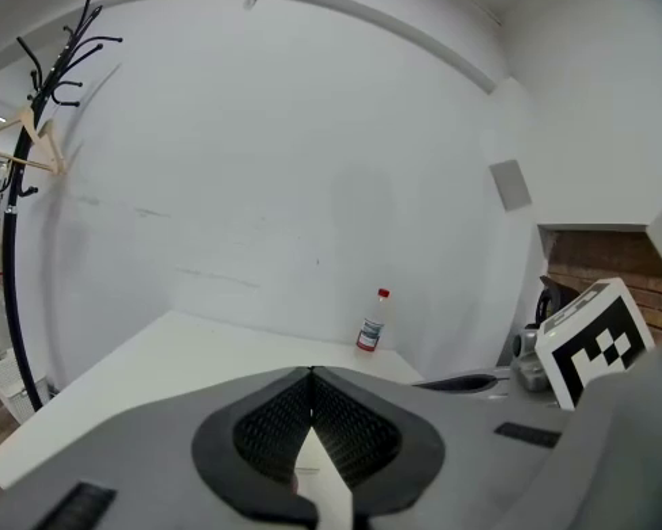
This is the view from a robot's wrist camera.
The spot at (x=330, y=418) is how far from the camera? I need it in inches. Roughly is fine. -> Approximately 3 inches.
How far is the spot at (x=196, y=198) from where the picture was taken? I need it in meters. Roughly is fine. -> Approximately 0.55 meters.
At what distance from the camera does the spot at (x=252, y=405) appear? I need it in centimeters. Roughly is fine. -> Approximately 6 centimeters.
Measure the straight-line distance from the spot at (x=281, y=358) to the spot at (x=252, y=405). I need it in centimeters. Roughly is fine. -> Approximately 51 centimeters.
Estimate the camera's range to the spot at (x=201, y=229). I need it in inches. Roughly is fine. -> Approximately 22 inches.
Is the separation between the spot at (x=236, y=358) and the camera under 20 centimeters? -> No.
